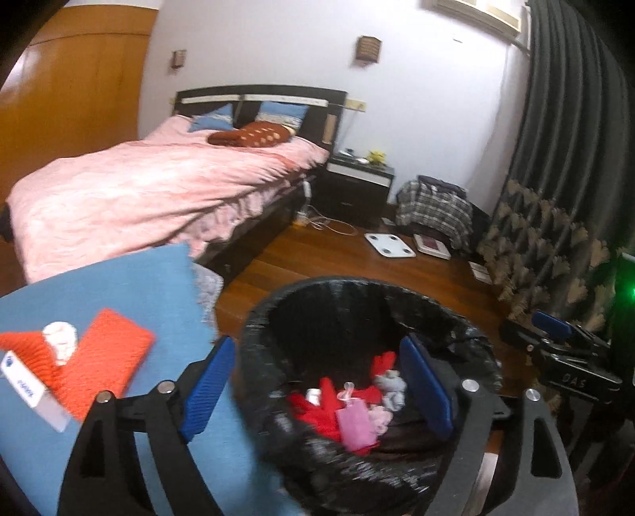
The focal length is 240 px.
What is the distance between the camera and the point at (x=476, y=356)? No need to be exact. 27 centimetres
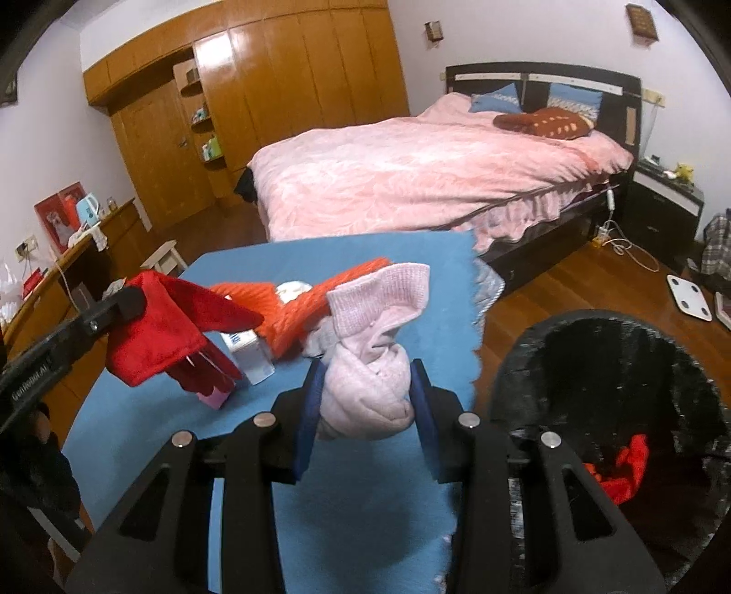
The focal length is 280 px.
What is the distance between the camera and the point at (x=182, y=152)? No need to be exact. 246 centimetres
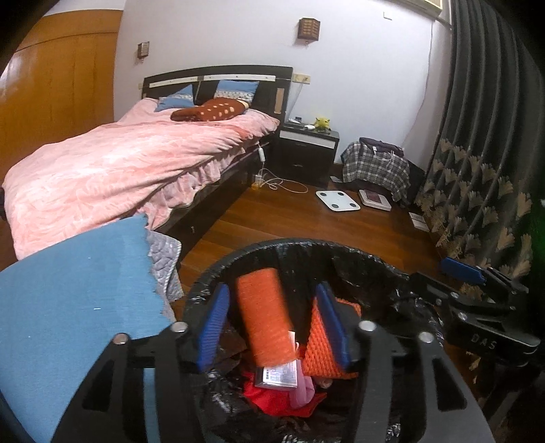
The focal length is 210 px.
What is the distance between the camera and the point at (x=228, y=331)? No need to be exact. 22 centimetres
